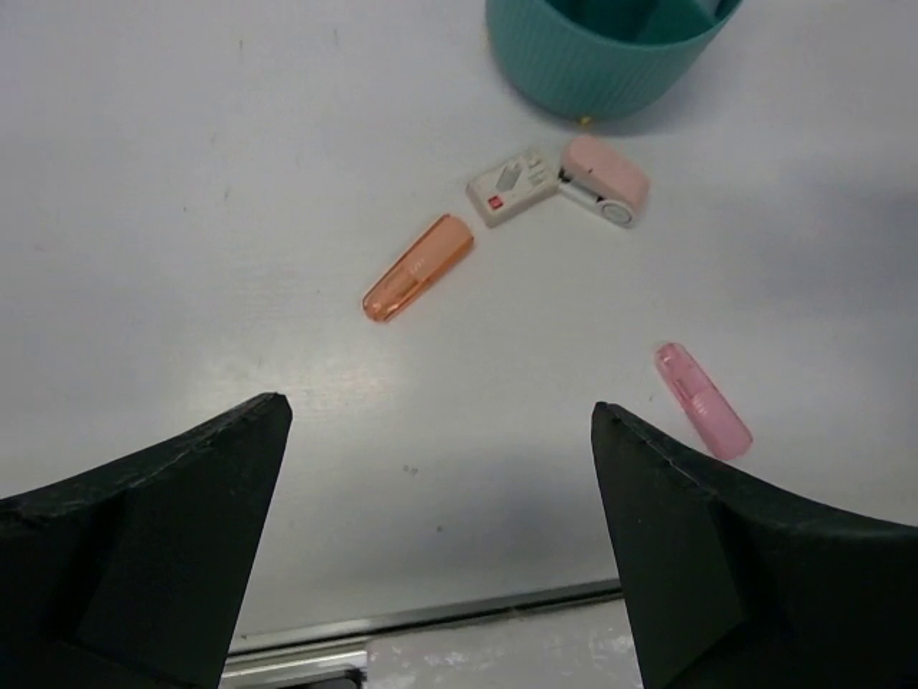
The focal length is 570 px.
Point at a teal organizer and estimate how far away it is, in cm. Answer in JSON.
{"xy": [584, 58], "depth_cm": 31.7}
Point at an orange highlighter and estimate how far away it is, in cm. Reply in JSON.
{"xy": [448, 240], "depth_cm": 35.9}
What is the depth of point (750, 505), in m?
0.078
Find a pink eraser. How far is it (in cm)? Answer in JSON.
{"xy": [722, 429], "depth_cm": 36.4}
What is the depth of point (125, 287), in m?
0.346
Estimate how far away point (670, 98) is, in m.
0.405
